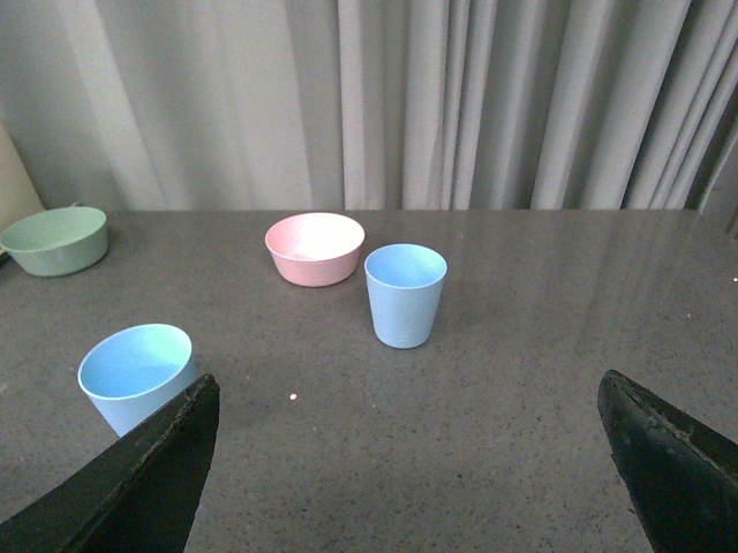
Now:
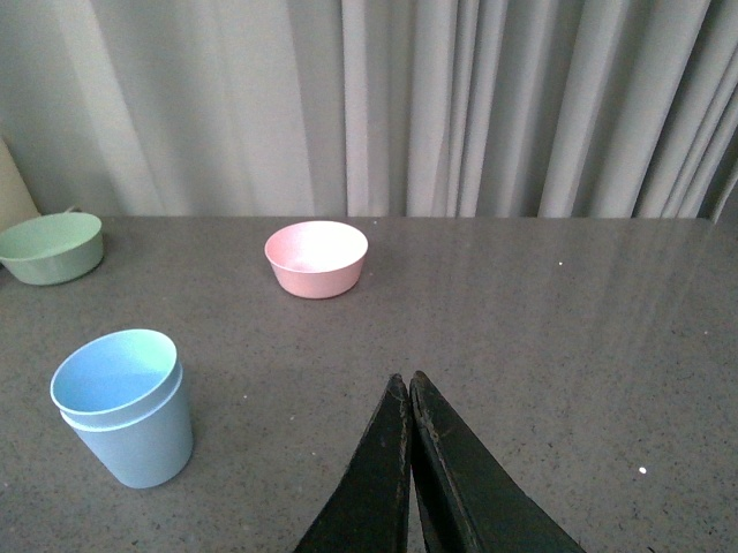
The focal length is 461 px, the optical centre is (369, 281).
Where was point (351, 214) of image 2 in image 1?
[348, 207]
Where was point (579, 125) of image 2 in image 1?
[568, 118]
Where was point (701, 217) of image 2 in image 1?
[688, 208]
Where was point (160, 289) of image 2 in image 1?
[164, 279]
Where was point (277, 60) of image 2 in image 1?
[275, 57]
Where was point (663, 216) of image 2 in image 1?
[651, 206]
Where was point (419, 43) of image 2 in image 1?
[412, 40]
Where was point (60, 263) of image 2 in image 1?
[66, 255]
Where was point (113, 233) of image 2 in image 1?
[117, 227]
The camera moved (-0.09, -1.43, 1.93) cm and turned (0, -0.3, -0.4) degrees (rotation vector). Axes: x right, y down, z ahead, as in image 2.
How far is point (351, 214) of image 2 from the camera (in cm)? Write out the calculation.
Match in image 1: (348, 207)
Lens distortion: small
With the camera's turn undone = (348, 207) rotated by (0, 0.3, 0.4) degrees = (351, 207)
Parallax in y = 207 - 214 = -7 px, too small to triangulate
Depth ≈ 72.8 cm
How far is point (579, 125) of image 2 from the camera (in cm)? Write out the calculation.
Match in image 1: (568, 118)
Lens distortion: small
With the camera's turn undone = (568, 118) rotated by (0, 0.3, 0.4) degrees = (572, 119)
Parallax in x = 572 - 579 = -7 px, too small to triangulate
Depth ≈ 63.6 cm
